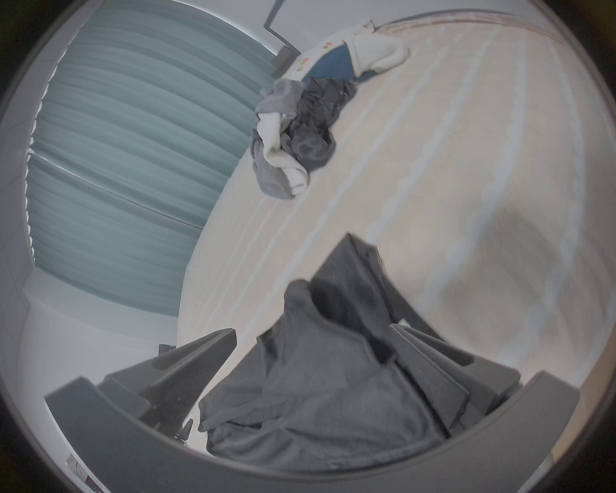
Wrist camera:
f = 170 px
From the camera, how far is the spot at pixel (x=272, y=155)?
0.250 m or so.
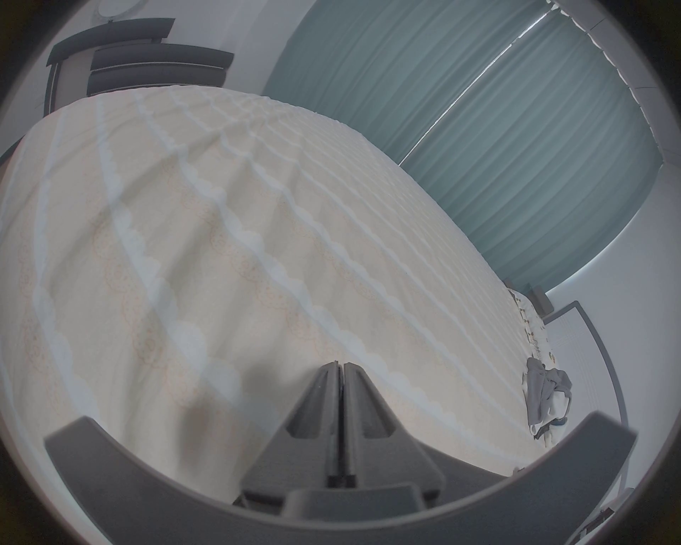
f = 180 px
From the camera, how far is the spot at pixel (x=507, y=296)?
0.865 m or so.
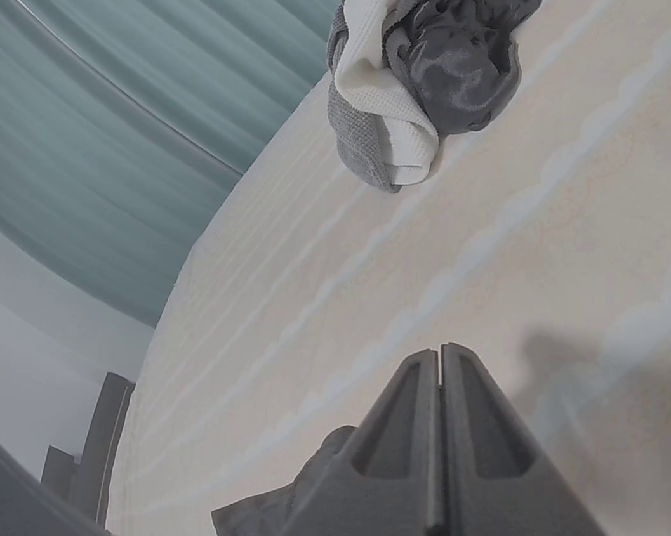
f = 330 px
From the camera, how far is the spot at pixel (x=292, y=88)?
1.390 m or so.
